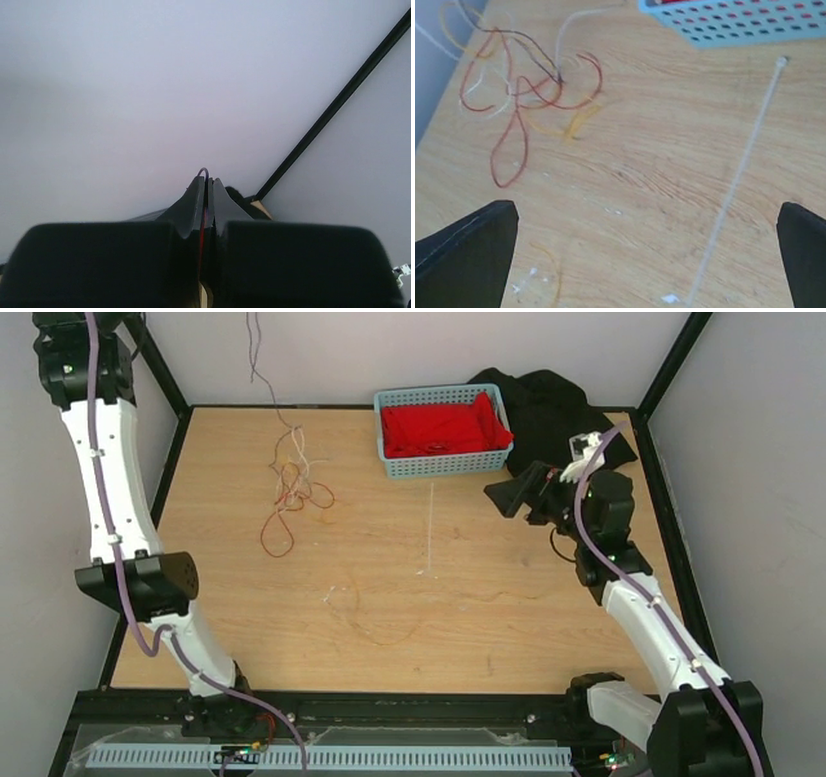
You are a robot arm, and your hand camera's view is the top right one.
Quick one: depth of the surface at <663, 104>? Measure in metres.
0.481 metres.

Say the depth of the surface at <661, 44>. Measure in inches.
20.4 inches.

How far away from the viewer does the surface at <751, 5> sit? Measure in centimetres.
36.3 centimetres.

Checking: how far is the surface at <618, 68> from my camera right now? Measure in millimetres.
549 millimetres.

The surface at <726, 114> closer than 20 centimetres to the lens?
No.

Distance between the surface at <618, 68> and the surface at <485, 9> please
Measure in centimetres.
41.1 centimetres.

